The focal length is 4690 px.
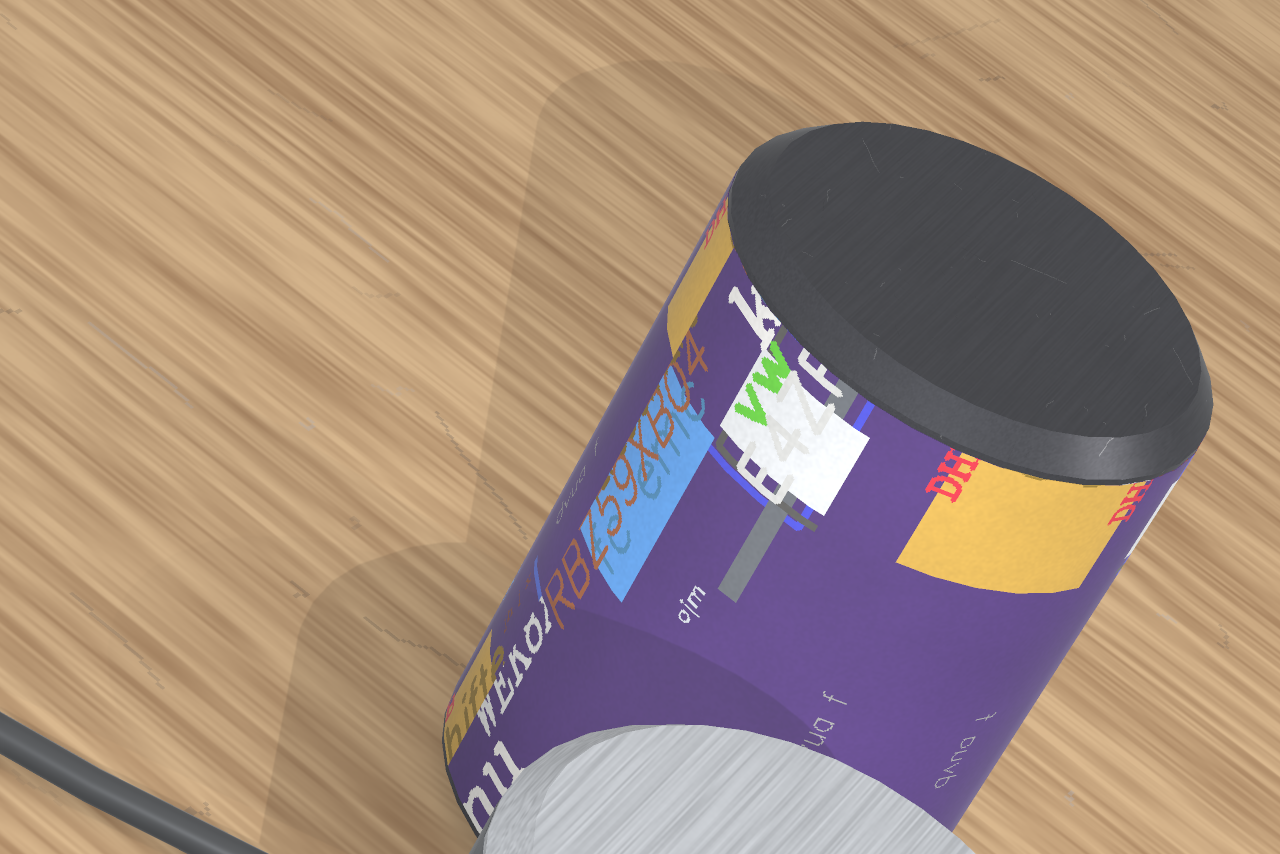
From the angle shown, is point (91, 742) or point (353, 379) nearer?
point (91, 742)

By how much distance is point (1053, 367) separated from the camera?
0.632 metres

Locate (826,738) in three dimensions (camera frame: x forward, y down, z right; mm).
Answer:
(644, 43, 26)

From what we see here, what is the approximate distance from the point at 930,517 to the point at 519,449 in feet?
0.502

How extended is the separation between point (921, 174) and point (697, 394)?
5.0 cm

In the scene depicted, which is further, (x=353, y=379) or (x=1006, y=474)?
(x=353, y=379)

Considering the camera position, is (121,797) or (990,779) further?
(990,779)

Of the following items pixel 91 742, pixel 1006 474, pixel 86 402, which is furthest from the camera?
pixel 86 402

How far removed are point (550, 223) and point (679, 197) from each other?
34 millimetres

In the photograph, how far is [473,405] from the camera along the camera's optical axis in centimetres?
76.7

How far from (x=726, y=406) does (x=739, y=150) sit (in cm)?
24.2

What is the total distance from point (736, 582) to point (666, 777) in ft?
0.361

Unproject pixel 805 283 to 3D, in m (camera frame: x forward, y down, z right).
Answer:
(0.623, -0.019, 0.022)

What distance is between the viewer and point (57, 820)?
0.648 meters

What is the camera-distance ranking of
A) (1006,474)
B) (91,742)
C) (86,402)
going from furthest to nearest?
(86,402), (91,742), (1006,474)

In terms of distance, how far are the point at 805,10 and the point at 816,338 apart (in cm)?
30.9

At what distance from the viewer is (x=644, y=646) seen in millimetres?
648

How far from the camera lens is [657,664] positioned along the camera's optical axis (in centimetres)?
64.7

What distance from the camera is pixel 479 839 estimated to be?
51.9 cm

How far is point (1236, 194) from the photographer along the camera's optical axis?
937 millimetres

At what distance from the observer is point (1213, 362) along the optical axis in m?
0.881

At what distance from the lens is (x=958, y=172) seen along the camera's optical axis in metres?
0.662

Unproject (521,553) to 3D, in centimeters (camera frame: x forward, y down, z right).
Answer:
(74.2, 2.0, -1.9)
